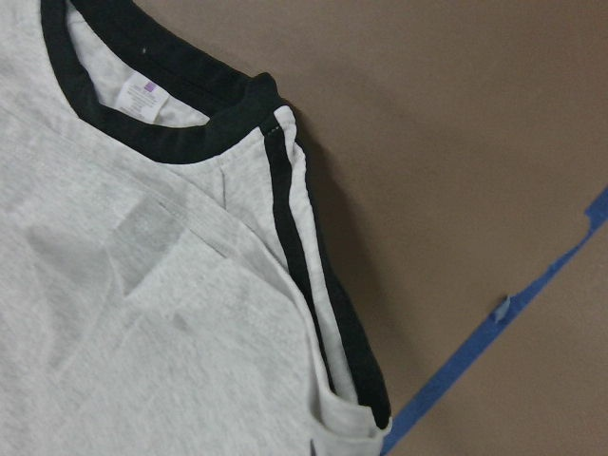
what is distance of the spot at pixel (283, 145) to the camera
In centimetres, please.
I'd say 23.5 cm.
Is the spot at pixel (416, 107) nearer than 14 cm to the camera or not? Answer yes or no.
no
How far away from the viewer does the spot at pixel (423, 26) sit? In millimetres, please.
The depth is 216 mm.
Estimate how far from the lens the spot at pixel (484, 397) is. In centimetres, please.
Approximately 22.4 cm.
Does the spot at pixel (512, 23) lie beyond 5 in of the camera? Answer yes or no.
yes
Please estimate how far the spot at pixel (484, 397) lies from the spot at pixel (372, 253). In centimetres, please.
Around 9.2 cm.
